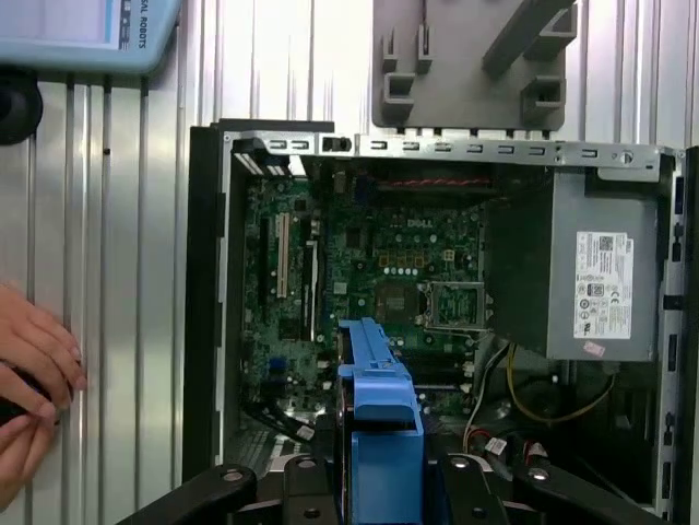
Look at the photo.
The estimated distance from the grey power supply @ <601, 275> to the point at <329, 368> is 261 mm.
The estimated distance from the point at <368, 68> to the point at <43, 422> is 505 mm.
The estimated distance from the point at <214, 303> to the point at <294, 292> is 158 mm.
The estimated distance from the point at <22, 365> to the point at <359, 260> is 351 mm.
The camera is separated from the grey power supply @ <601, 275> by 315 mm.
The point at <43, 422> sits 441 mm from the camera.
